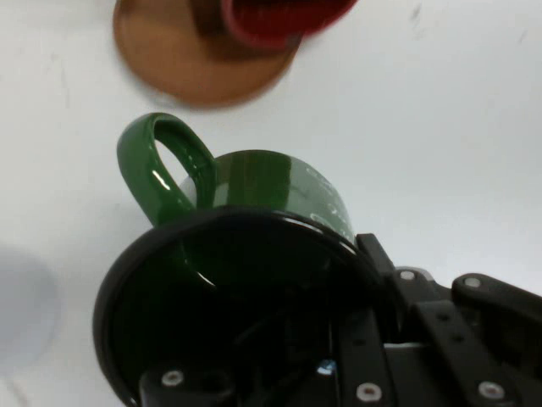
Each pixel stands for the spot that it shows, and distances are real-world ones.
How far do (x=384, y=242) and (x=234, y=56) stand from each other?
7.19 inches

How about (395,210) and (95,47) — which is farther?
(95,47)

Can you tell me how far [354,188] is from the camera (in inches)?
15.19

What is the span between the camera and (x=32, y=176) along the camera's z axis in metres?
0.397

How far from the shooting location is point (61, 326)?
370mm

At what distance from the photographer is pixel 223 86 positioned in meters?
0.394

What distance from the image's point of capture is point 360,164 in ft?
1.279

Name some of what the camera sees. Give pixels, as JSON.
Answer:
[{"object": "green mug", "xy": [253, 221]}]

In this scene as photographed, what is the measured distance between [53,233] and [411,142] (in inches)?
10.94

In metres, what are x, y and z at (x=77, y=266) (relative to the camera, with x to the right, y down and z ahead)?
(-0.143, 0.047, 0.379)

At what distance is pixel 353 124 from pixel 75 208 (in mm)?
221

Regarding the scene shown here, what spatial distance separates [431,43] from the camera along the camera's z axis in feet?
1.352

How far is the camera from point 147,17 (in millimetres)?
408

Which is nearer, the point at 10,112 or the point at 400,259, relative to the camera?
the point at 400,259

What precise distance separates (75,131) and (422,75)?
0.275m

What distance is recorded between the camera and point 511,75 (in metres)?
0.403

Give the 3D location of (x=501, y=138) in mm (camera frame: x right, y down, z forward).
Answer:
(174, -49, 391)
